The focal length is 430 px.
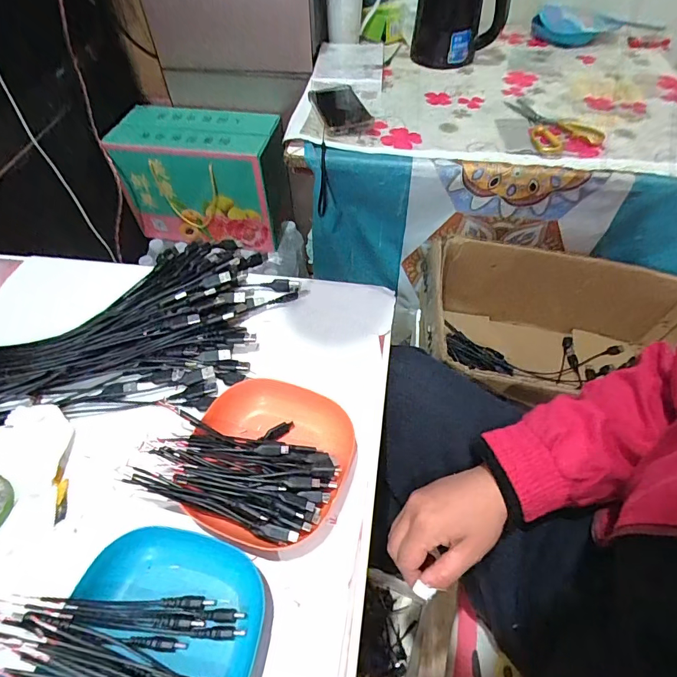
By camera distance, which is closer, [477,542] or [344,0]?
[477,542]

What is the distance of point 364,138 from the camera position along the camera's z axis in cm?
68.6

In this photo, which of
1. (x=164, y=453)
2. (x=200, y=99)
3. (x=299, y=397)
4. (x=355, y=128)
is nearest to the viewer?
(x=164, y=453)

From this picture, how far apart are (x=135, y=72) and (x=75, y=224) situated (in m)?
0.344

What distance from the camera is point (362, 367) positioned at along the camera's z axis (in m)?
0.453

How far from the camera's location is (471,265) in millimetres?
774

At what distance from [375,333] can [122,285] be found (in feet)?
1.106

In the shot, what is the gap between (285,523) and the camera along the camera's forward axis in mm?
334

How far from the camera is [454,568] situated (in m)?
0.366

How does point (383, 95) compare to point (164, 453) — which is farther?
point (383, 95)

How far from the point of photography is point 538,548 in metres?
0.417

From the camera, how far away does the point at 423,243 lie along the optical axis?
0.775 m

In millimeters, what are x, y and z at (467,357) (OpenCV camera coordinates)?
(199, 30, 665)

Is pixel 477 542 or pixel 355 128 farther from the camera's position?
pixel 355 128

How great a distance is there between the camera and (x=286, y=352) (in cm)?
46.4

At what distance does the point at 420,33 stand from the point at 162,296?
73.1cm

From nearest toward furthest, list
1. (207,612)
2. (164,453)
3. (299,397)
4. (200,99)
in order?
(207,612)
(164,453)
(299,397)
(200,99)

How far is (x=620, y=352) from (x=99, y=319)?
2.824 ft

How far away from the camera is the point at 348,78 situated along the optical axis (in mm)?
775

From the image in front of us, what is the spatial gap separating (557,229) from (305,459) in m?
0.584

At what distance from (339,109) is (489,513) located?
0.740 metres

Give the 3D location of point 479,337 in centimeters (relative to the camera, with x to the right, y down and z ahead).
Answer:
(29.2, -0.2, 89.2)

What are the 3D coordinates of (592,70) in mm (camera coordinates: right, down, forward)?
(491, -517, 831)
